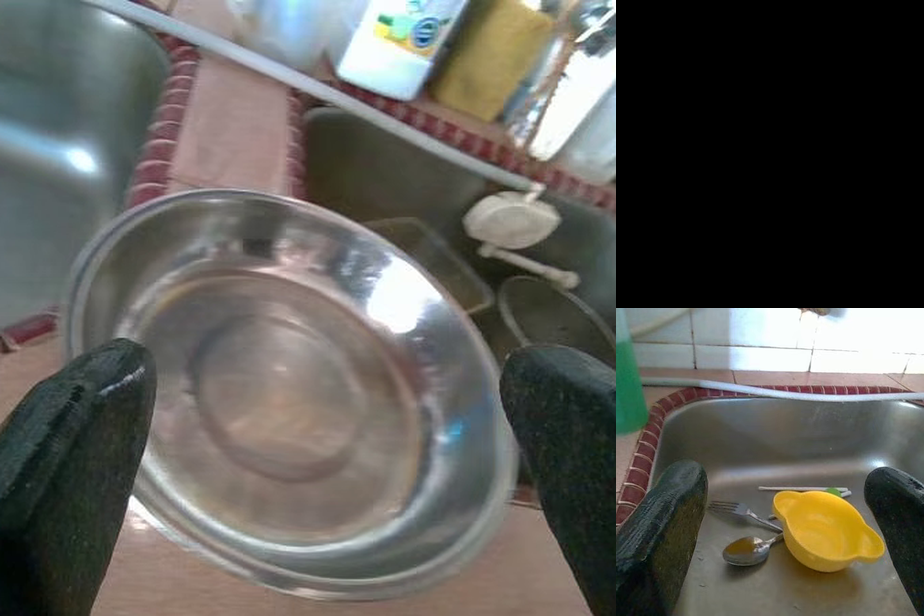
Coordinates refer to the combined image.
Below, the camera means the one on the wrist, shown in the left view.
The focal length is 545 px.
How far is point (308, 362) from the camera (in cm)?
22.1
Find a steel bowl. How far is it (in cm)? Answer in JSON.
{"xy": [288, 385], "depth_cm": 20.9}
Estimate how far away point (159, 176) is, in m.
0.269
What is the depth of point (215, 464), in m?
0.176
